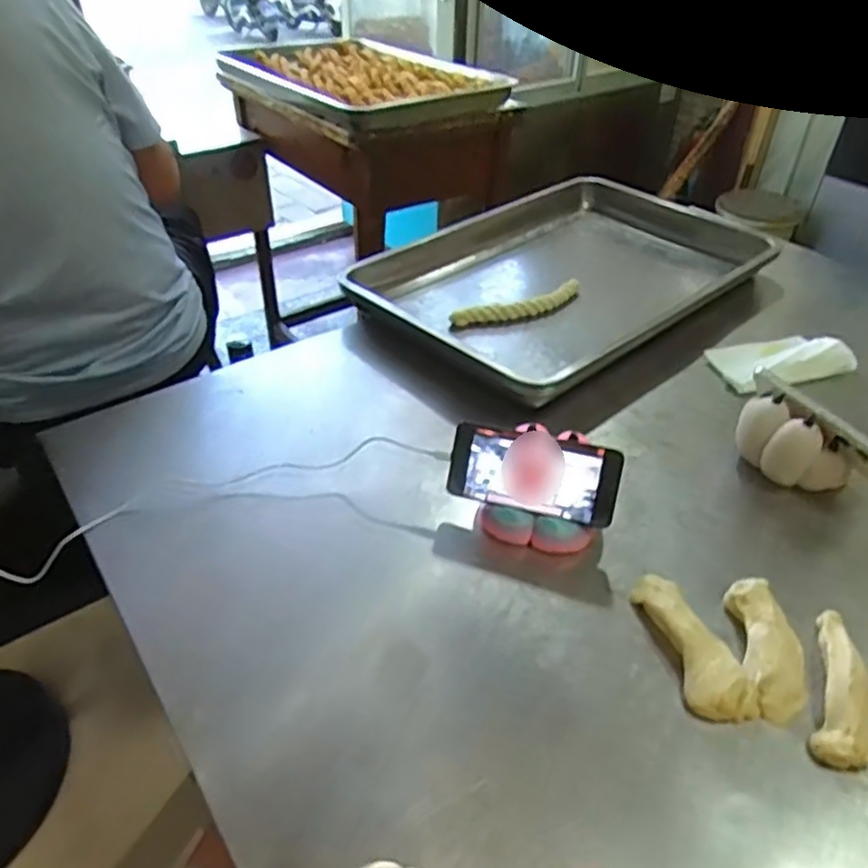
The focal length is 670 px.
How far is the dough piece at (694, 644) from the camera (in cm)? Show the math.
Edges: (643, 576), (740, 721)
Real size ≈ 14.8 cm
Size in the image = √((740 − 643)² + (721 − 576)²) = 174 px
Depth = focal length × real size ÷ size in the image = 670 × 14.8 ÷ 174 = 57.0 cm
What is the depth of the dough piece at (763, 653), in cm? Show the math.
Edges: (741, 579), (790, 720)
Real size ≈ 12.5 cm
Size in the image = √((790 − 741)² + (720 − 579)²) = 149 px
Depth = focal length × real size ÷ size in the image = 670 × 12.5 ÷ 149 = 56.2 cm
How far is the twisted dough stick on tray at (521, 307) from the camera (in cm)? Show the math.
Edges: (450, 326), (579, 292)
Real size ≈ 20.0 cm
Size in the image = √((579 − 450)² + (326 − 292)²) = 133 px
Depth = focal length × real size ÷ size in the image = 670 × 20.0 ÷ 133 = 100.8 cm
